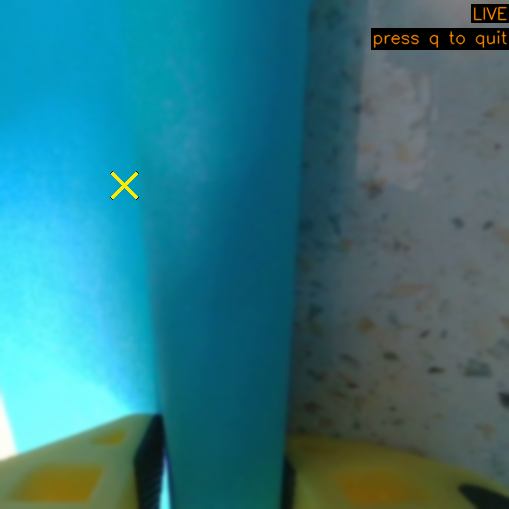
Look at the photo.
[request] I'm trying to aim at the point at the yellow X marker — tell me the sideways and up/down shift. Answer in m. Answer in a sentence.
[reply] To aim the arm at the point at the yellow X marker, jog it 0.015m left and 0.050m up.
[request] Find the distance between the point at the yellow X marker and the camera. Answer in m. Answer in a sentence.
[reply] The point at the yellow X marker appears at a camera distance of 0.076m.
